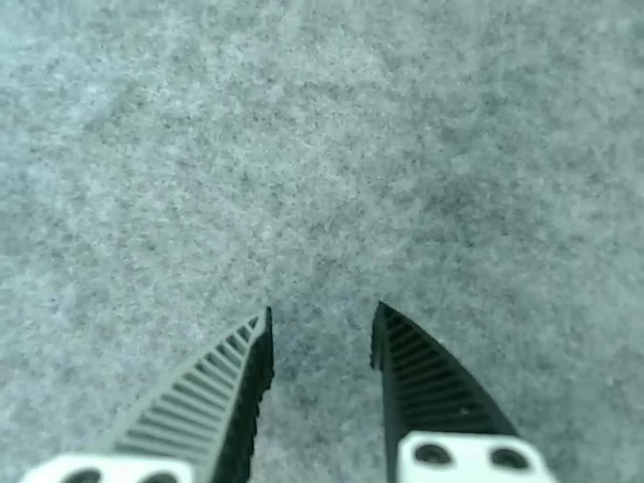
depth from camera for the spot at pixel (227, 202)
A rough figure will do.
15 cm

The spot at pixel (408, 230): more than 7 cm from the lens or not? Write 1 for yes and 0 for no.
1

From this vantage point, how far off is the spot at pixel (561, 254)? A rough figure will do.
15 cm

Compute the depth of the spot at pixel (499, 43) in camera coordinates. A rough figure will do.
15 cm

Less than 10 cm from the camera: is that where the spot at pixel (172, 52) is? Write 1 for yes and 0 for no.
0

